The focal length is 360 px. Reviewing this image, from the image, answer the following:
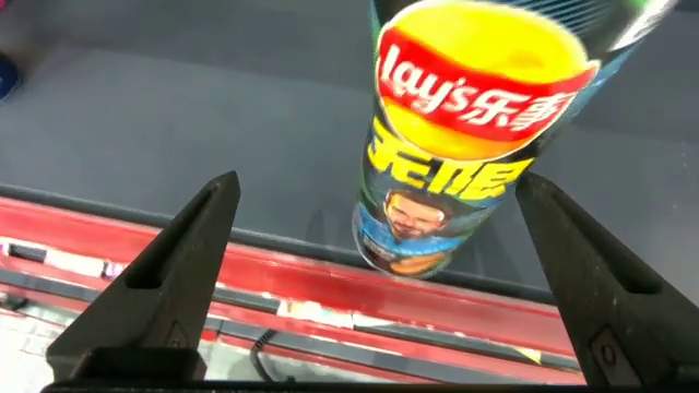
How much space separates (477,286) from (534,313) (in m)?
0.034

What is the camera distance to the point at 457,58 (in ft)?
0.251

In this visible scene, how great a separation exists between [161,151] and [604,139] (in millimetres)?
331

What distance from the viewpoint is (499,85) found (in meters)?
0.079

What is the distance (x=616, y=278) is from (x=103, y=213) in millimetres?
272

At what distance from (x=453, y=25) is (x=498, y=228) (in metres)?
0.191

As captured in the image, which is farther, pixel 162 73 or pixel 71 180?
pixel 162 73

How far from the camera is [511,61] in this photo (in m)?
0.074

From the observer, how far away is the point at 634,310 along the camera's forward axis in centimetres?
7.3

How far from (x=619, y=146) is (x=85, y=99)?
41.3 centimetres

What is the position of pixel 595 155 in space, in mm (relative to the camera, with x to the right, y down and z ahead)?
(182, -31, 269)

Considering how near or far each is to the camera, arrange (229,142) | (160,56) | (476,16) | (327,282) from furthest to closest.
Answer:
(160,56) → (229,142) → (327,282) → (476,16)

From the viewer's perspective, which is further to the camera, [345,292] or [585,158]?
[585,158]

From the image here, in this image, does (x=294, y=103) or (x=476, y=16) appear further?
(x=294, y=103)

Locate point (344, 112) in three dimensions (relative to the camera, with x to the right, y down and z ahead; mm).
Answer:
(-5, -66, 282)

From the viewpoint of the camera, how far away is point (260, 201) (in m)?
0.242

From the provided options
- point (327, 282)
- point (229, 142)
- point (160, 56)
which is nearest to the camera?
point (327, 282)

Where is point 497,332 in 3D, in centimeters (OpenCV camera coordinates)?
(9.4, 8.6, 23.1)

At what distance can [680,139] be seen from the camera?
0.279 meters

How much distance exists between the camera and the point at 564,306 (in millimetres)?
99

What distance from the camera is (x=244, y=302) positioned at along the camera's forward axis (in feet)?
2.015

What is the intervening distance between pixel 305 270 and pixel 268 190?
6.1cm

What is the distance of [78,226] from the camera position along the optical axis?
23.8 centimetres
